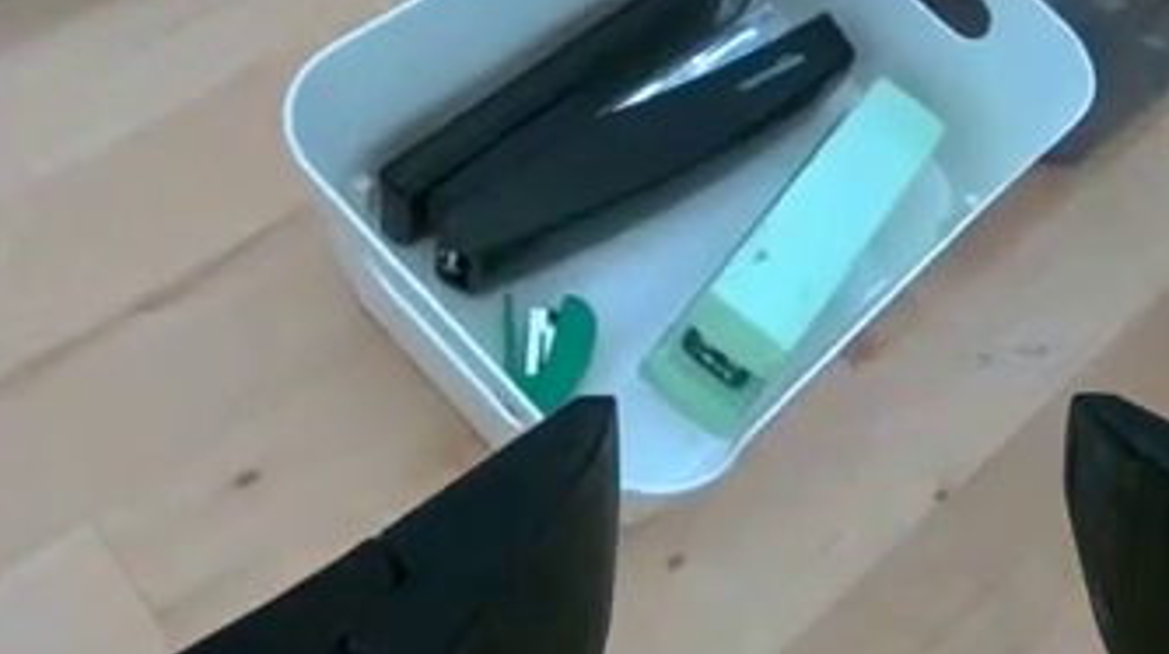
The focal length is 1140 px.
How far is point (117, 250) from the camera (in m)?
0.311
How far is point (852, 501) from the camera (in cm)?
33.3
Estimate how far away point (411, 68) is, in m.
0.296
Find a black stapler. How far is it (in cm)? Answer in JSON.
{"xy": [572, 148], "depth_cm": 32.0}
